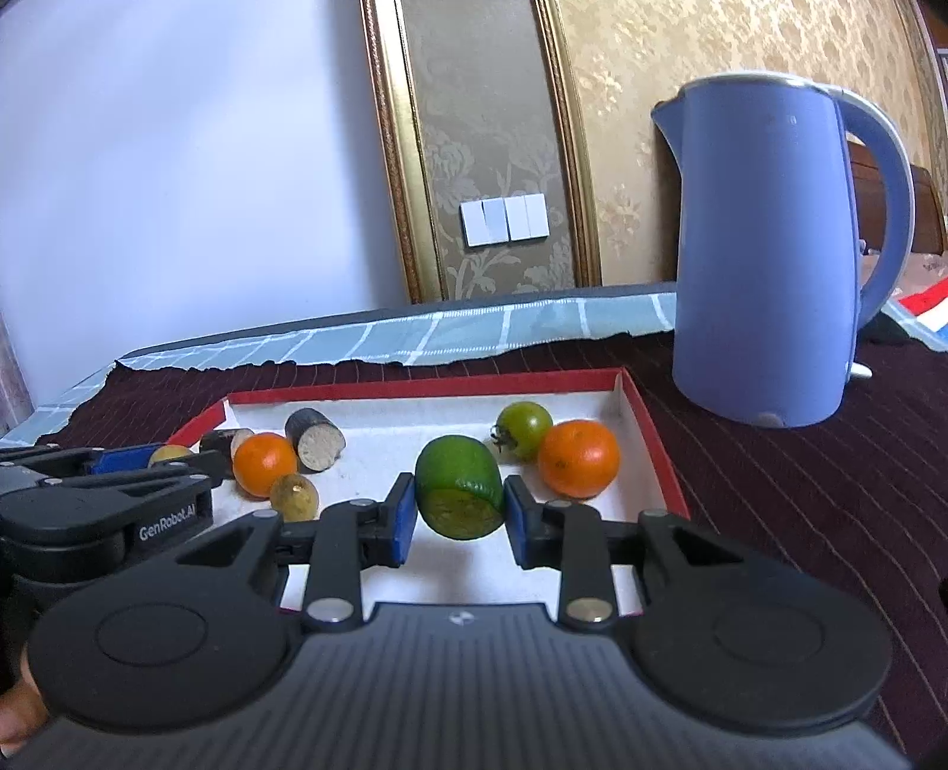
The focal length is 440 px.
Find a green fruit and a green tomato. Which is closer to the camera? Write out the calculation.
Green fruit: pixel (459, 490), depth ≈ 12.8 cm
Green tomato: pixel (521, 426), depth ≈ 24.6 cm
Compare the depths: 12.8 < 24.6
Closer to the camera: green fruit
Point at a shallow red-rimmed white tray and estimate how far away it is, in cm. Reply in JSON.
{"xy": [386, 420], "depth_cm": 31.9}
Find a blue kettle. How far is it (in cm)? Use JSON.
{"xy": [771, 311], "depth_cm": 22.3}
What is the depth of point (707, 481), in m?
0.21
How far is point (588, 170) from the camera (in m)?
0.83
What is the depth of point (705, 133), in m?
0.22
